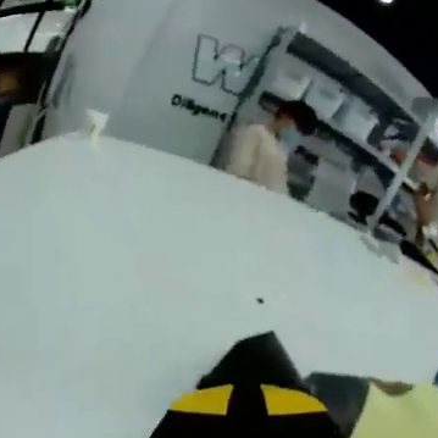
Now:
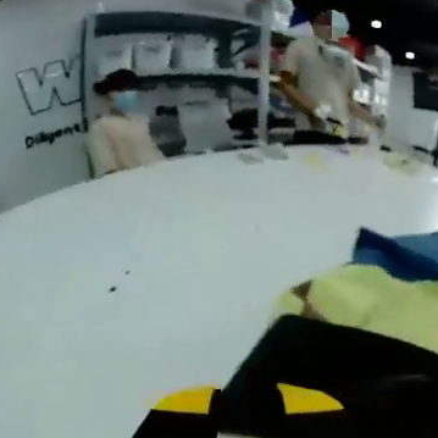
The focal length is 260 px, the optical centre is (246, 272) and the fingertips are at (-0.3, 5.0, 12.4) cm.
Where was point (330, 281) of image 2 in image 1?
[425, 393]
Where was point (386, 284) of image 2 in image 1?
out of view
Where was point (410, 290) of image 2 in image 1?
out of view
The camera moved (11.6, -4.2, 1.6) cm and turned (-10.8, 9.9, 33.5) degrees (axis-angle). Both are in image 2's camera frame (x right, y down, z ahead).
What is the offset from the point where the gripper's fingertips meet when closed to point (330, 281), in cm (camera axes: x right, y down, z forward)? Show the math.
Match in image 1: (425, 393)
Lens distortion: too large to triangulate
Depth: about 26.7 cm
Right of the camera: about 8.9 cm
Down from the camera: about 1.0 cm
Offset = (right, down, depth) - fingertips = (8.9, 1.0, 26.7) - (-0.3, 5.0, 12.4) = (9.2, -4.0, 14.3) cm
Between the fingers? no
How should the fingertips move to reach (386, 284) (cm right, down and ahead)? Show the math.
Match in image 1: out of view, so can't triangulate
Depth: about 27.6 cm
Right of the camera: about 16.5 cm
Down from the camera: about 1.5 cm
Offset = (right, down, depth) - fingertips = (16.5, 1.5, 27.6) - (-0.3, 5.0, 12.4) = (16.8, -3.5, 15.2) cm
Between the fingers? no
